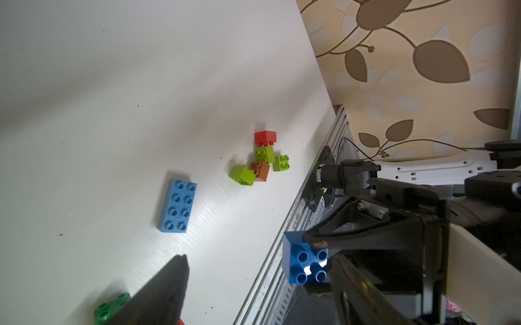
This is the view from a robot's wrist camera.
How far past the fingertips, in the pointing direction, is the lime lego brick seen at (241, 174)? Approx. 0.195 metres.
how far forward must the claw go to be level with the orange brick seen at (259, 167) Approx. 0.231 metres.
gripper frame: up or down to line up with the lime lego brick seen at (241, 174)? Down.
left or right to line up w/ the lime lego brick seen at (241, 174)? Left.
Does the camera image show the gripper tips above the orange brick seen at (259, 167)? No.
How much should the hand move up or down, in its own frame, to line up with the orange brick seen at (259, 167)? Down 0.071 metres.
